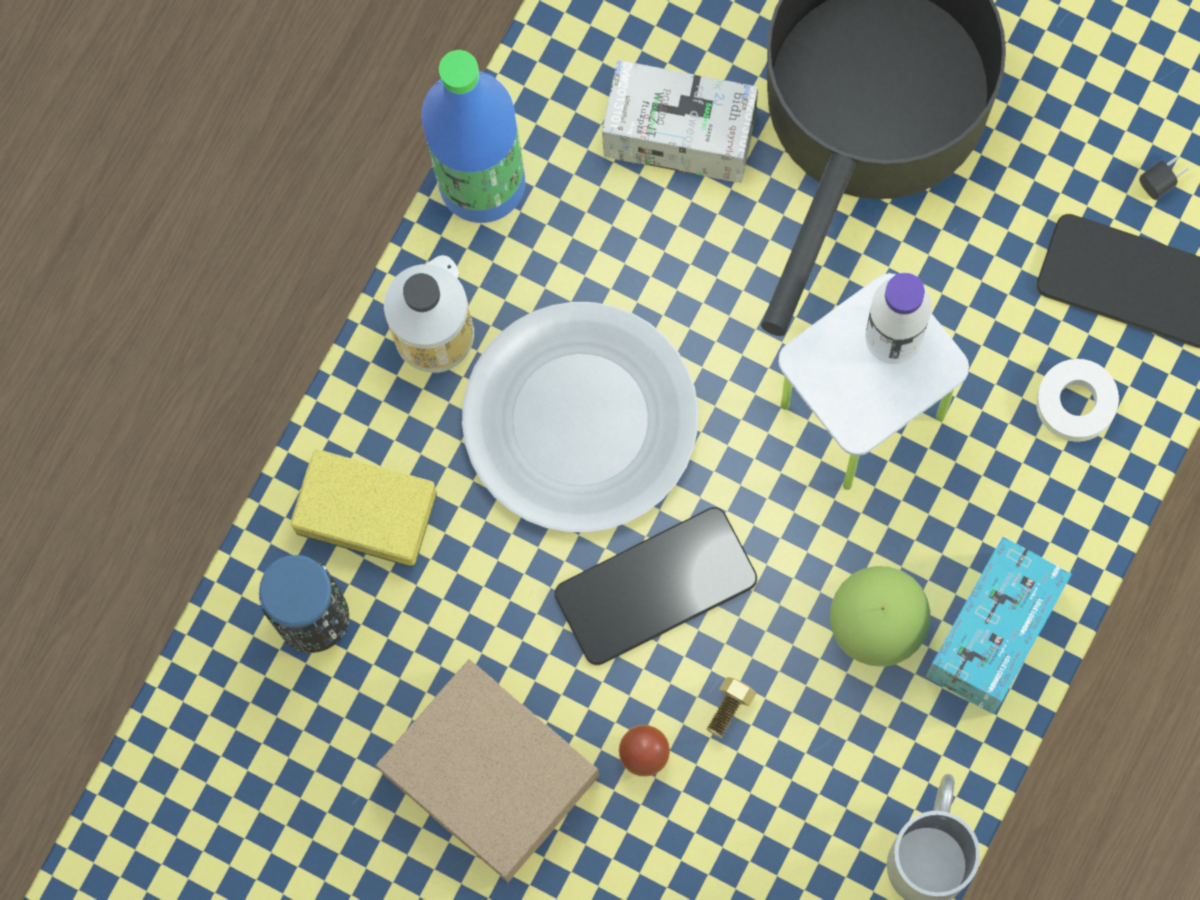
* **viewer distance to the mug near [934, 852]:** 2.73 meters.
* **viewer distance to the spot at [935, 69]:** 2.87 meters.
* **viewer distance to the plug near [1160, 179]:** 2.83 meters.
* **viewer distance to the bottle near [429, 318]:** 2.72 meters.
